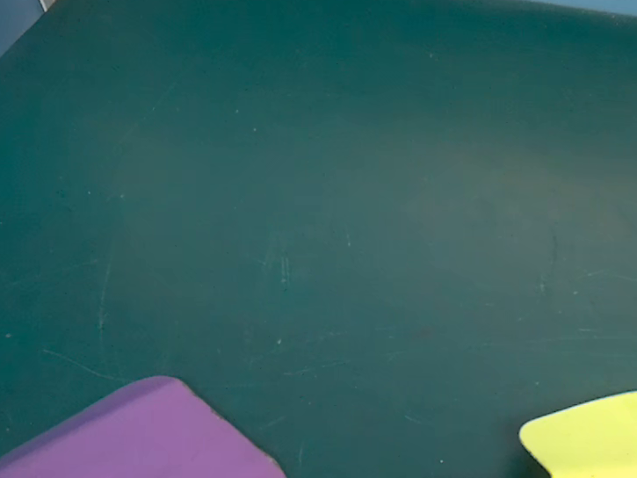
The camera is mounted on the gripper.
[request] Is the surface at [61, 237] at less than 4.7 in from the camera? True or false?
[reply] False.
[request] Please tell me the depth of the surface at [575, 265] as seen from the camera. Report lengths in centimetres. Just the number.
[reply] 23.0
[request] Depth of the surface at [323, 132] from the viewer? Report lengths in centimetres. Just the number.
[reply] 29.7
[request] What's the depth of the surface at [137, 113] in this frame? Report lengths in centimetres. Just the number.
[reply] 31.1
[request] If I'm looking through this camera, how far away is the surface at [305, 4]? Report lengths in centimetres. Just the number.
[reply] 38.4
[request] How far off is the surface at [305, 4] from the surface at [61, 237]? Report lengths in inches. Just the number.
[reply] 8.0
